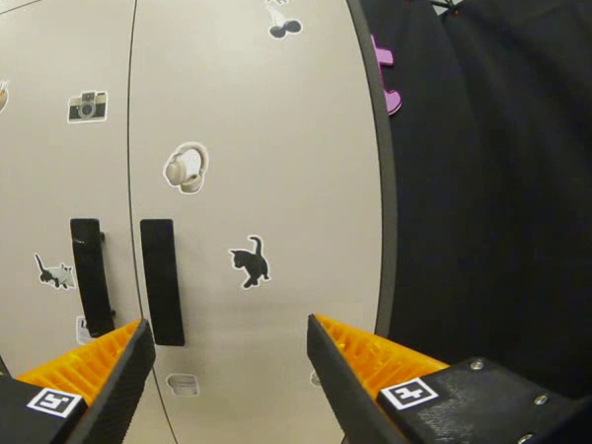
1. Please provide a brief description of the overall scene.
A pale, double-door cabinet with dark vertical handles is decorated with several stickers. Dark fabric hangs to its right, and the orange-padded fingers of a gripper extend into the lower part of the view.
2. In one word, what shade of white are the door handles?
Black
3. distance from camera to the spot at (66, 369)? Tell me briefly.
Estimated at 83 millimetres.
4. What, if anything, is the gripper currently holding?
The gripper is not holding anything.
